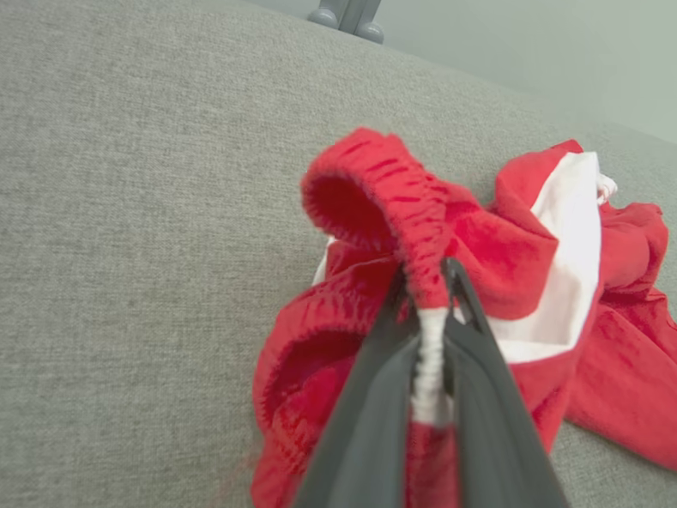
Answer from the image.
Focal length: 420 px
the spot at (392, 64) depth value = 303mm
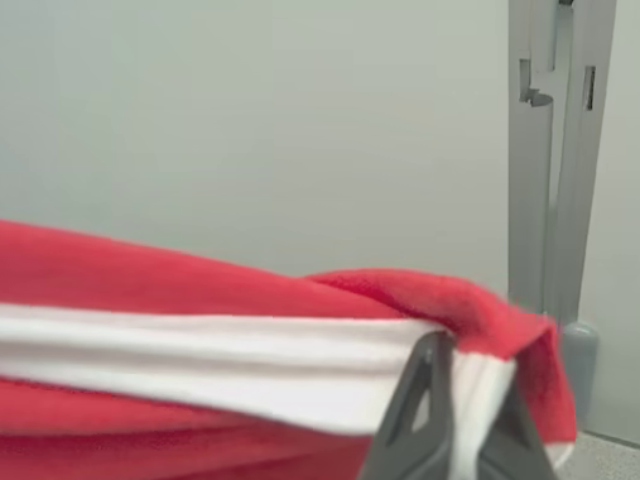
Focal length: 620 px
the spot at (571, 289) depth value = 587mm
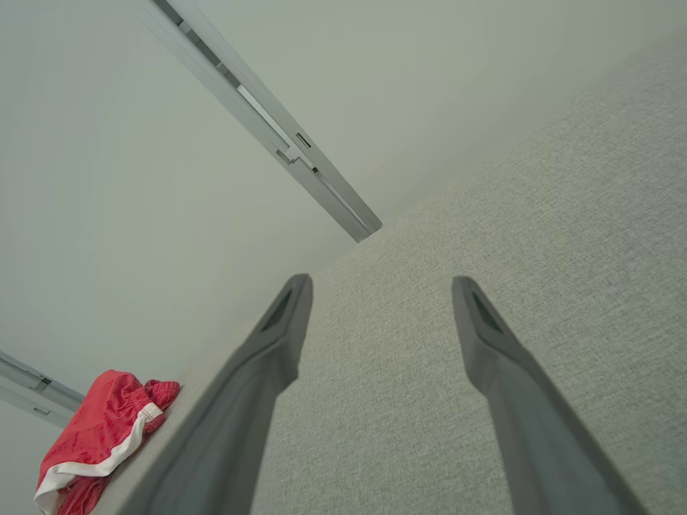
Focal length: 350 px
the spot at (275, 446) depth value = 299mm
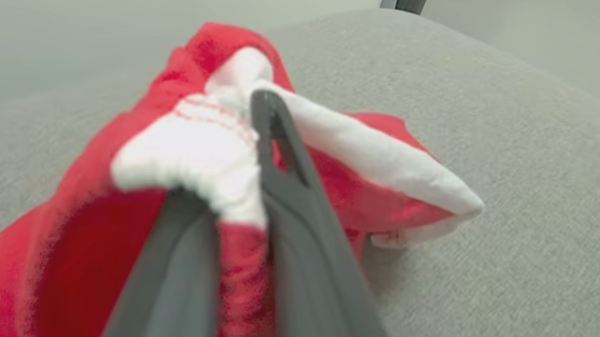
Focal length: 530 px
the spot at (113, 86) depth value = 388mm
